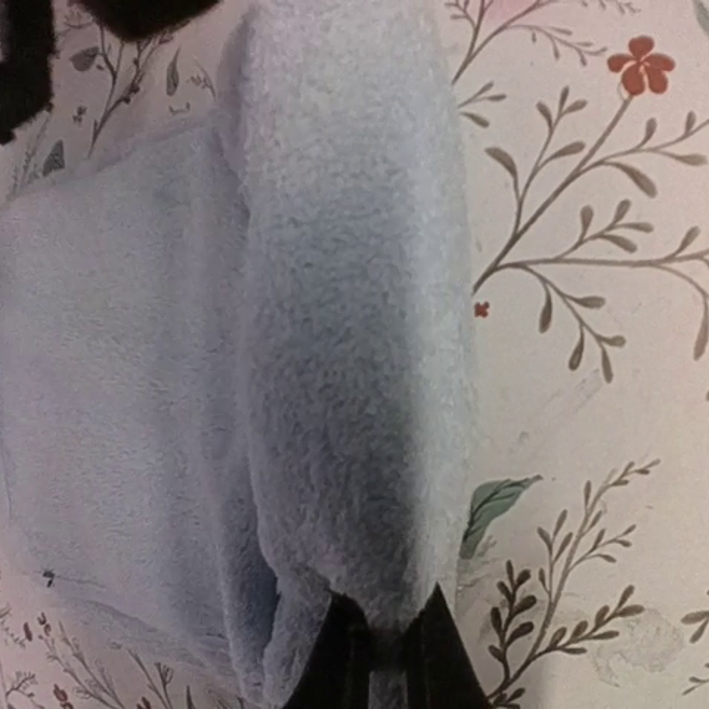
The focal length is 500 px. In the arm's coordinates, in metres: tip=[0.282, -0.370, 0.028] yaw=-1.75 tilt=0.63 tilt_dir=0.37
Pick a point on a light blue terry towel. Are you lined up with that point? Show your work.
Light blue terry towel: pixel (219, 316)
Going straight down, the gripper lands at: (425, 563)
Offset right in the image ≈ -0.051 m
Offset up in the image ≈ 0.063 m
Image right, in the arm's axes = (cos(yaw), sin(yaw)) = (cos(-1.75), sin(-1.75)) = (-0.178, -0.984)
Image up, in the arm's axes = (-sin(yaw), cos(yaw)) = (0.984, -0.178)
Move = offset right × image right + offset up × image up = -0.051 × (-0.178, -0.984) + 0.063 × (0.984, -0.178) = (0.071, 0.039) m
New position = tip + move = (0.282, -0.370) + (0.071, 0.039) = (0.353, -0.331) m
Length of the move = √(0.071² + 0.039²) = 0.081 m
Lined up (within 0.02 m)? 0.081 ≥ 0.02, so no
